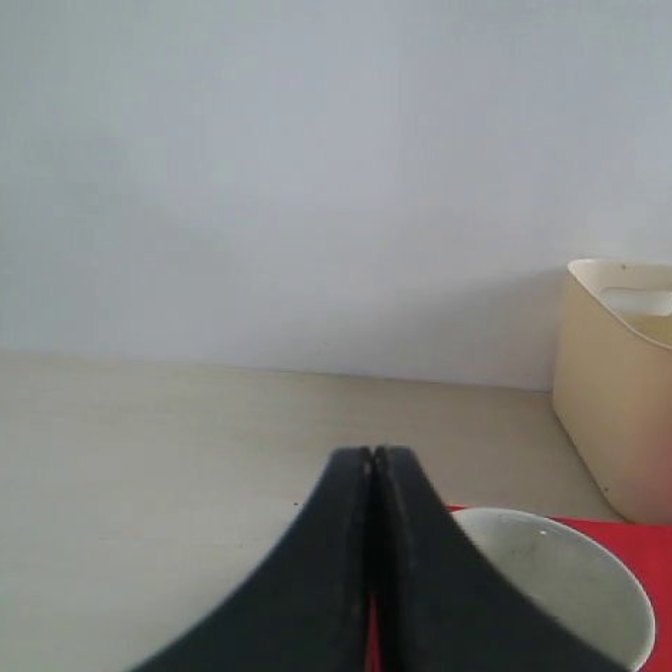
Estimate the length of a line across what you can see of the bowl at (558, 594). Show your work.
Actual size: about 10.3 cm
Edge pixels: (479, 508), (654, 639)
Size in pixels = sqrt((654 - 479)^2 + (639 - 508)^2) = 219 px
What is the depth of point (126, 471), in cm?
52.6
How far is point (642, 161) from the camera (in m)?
0.637
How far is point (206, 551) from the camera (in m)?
0.455
